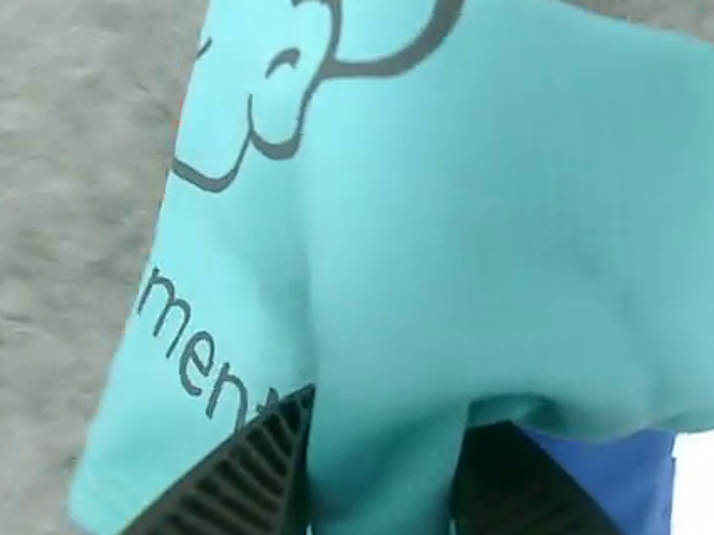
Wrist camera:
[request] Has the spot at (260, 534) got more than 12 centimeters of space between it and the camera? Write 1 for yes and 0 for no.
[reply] 0
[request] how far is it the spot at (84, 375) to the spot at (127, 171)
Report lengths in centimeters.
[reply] 7.5 centimeters
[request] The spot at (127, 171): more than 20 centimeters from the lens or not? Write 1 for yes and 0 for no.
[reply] 1
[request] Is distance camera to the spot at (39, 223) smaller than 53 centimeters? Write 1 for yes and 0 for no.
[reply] 1
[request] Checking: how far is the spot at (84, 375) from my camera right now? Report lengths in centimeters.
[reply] 28.0 centimeters
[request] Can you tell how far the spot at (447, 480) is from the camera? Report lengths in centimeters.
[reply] 10.8 centimeters
